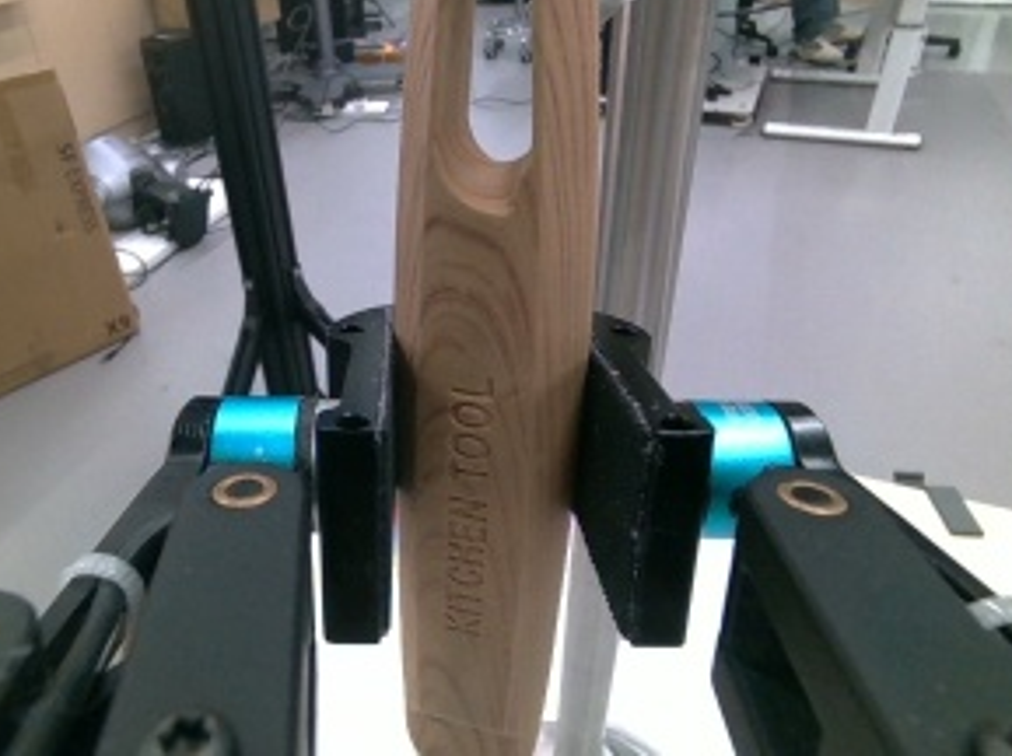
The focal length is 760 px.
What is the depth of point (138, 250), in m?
2.203
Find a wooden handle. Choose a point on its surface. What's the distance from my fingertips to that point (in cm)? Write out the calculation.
Where the fingertips would meet: pixel (475, 377), depth ≈ 11.2 cm
Wooden handle: pixel (495, 222), depth ≈ 8.5 cm
Forward = object depth - fingertip depth = 8.5 - 11.2 = -2.7 cm
Right of the fingertips ≈ 0.0 cm
Down from the fingertips ≈ -1.9 cm
Distance = √(forward² + right² + down²) = √((-2.7)² + 0.0² + (-1.9)²) = 3.3 cm
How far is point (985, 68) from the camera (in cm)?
332.2
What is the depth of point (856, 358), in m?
1.661
